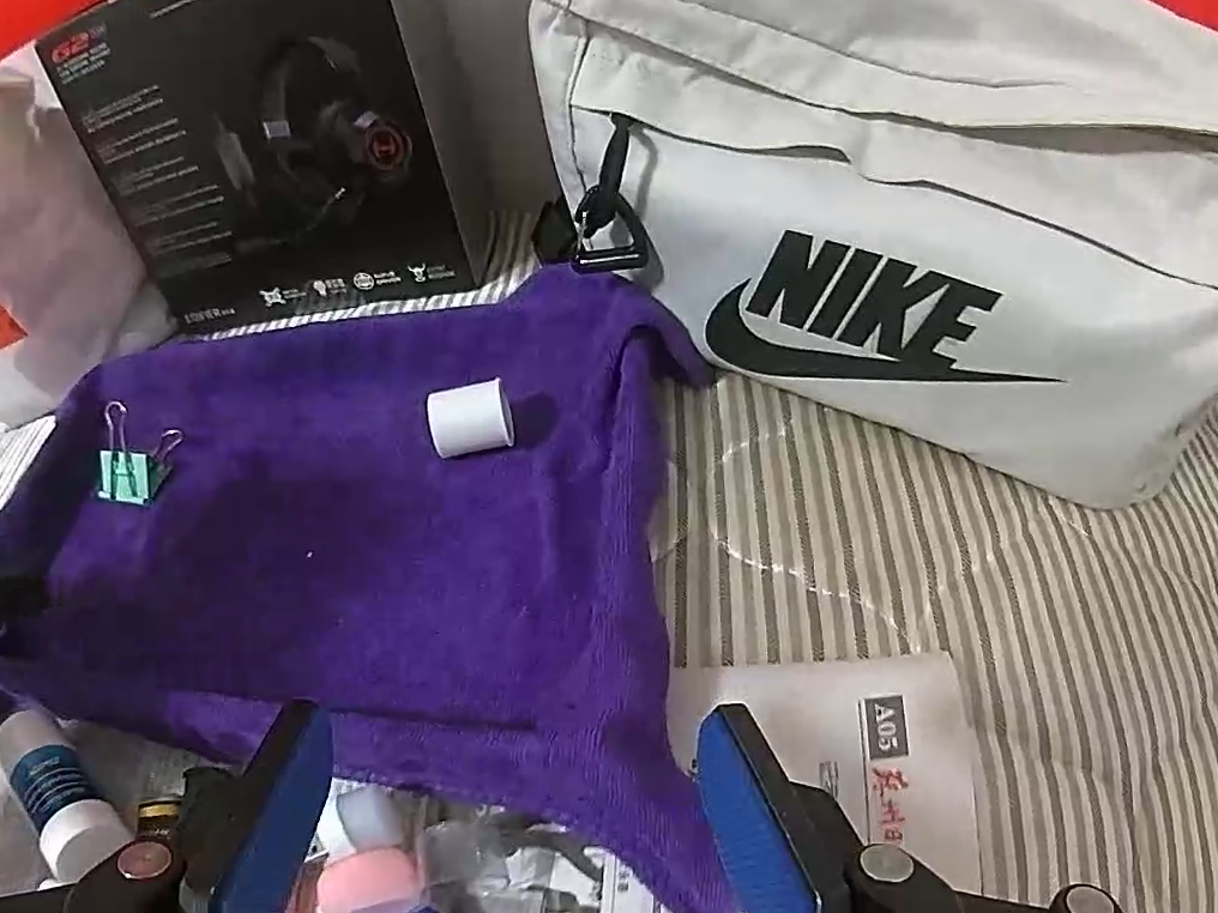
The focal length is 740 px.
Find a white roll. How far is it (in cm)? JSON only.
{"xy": [470, 418], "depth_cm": 30.1}
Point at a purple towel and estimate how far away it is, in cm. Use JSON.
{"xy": [470, 612], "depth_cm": 26.9}
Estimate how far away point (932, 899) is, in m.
0.066
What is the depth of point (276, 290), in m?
0.421
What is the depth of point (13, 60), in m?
0.339
